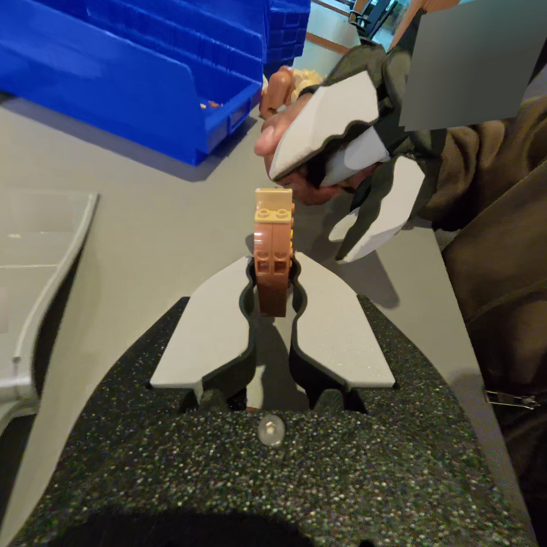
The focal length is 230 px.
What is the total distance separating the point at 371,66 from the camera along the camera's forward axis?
0.452ft

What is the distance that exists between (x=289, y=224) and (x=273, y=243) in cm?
1.1

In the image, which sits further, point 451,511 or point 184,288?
point 184,288

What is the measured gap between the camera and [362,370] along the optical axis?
66mm

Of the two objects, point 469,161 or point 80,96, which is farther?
point 469,161

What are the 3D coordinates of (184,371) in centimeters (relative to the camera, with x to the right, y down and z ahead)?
(-2.6, 2.8, 6.6)

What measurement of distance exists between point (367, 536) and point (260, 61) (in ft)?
1.545

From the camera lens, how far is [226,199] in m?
0.269

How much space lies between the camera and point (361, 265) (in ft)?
0.855

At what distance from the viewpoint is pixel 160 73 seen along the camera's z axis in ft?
0.684

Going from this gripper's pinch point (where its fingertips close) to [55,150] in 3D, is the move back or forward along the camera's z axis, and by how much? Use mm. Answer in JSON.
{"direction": "forward", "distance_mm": 103}

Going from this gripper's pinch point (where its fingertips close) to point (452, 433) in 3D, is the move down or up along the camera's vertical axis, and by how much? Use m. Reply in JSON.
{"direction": "down", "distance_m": 0.046}

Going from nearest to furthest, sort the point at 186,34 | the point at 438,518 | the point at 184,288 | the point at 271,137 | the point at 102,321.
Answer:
the point at 438,518 → the point at 271,137 → the point at 102,321 → the point at 184,288 → the point at 186,34

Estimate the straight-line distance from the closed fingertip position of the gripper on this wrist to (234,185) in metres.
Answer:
0.181

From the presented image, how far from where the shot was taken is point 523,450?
0.610 feet

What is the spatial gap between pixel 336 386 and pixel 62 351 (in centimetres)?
17.7

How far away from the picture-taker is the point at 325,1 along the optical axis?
356.9cm

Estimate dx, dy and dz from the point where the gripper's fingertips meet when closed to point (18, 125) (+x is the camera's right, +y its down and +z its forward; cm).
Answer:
(-28.1, -15.4, 11.0)

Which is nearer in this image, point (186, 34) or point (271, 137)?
point (271, 137)

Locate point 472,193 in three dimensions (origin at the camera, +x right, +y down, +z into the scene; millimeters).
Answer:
(257, -103, 296)

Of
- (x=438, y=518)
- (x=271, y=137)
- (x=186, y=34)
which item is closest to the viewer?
(x=438, y=518)

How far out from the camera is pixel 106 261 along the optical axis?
0.626 ft

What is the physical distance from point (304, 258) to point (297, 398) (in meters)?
0.110

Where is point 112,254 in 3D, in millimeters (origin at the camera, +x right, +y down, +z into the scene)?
(-137, -16, 196)

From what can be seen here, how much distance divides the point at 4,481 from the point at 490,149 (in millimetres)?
486

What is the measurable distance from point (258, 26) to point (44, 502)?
677 millimetres

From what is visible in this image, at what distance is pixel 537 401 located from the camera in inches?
7.22
